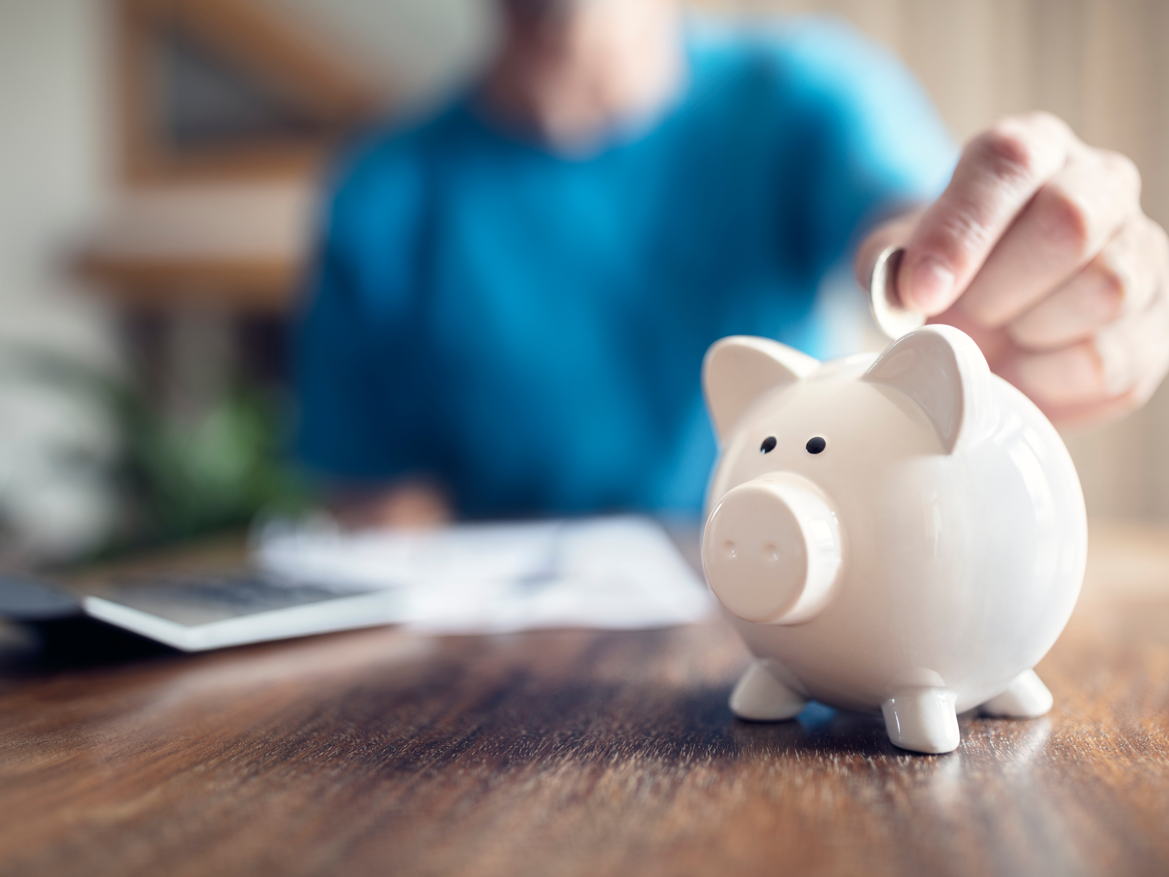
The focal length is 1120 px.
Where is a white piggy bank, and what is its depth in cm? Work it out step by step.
Location: (889, 532)
Endpoints: (774, 342), (1000, 715)
Span in pixels = sqrt((1000 - 774)^2 + (715 - 342)^2) = 436 px
True span: about 10.9 cm
Depth = focal length * true span / span in pixels = 1120 * 10.9 / 436 = 28.0 cm
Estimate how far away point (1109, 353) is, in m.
0.355
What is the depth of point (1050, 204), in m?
0.325
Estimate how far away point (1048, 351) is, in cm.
35.5
